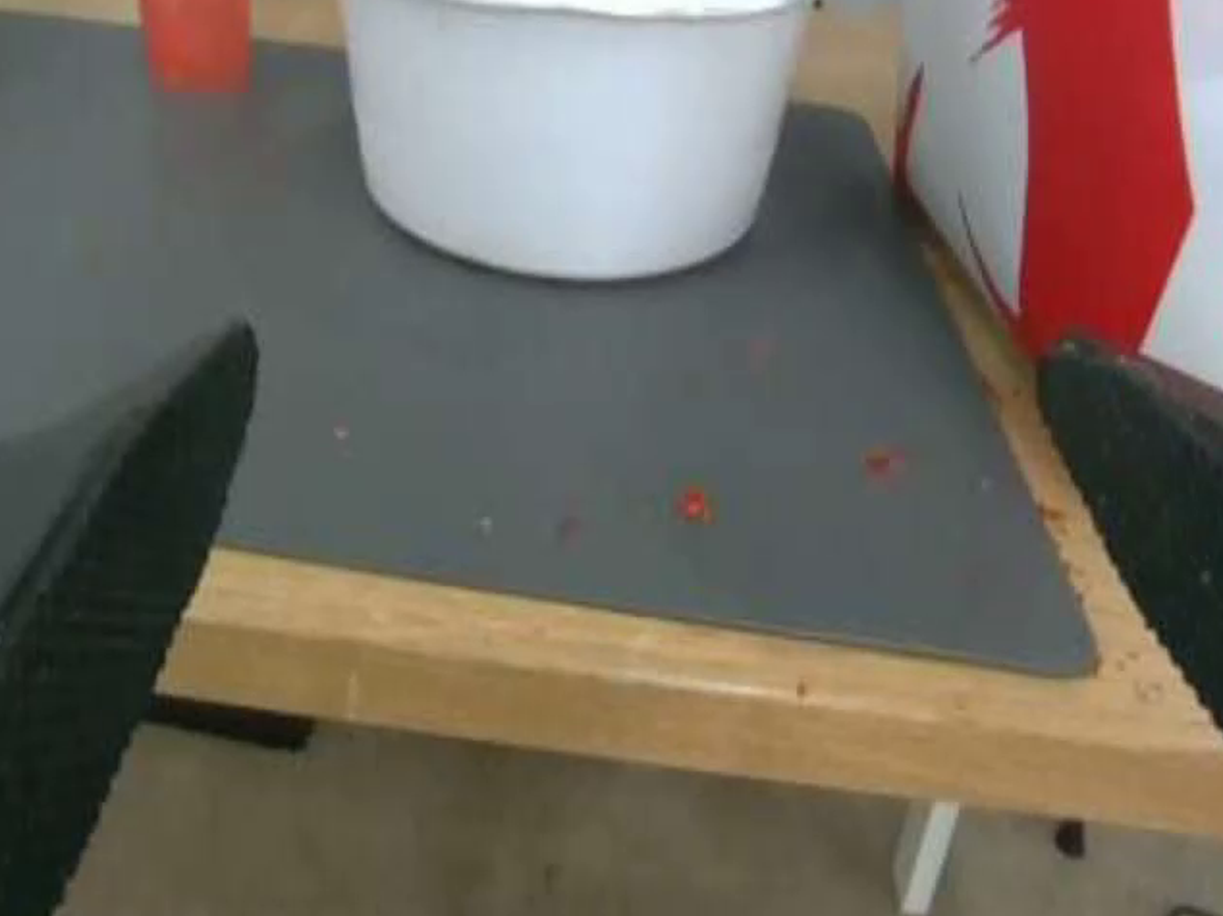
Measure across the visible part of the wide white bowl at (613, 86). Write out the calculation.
Real span: about 17.7 cm
Endpoints: (350, 62), (784, 102)
Span in pixels = sqrt((784 - 350)^2 + (102 - 62)^2) = 436 px
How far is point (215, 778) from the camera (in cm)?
118.5
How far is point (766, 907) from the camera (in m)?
1.134
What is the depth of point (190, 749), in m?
1.215
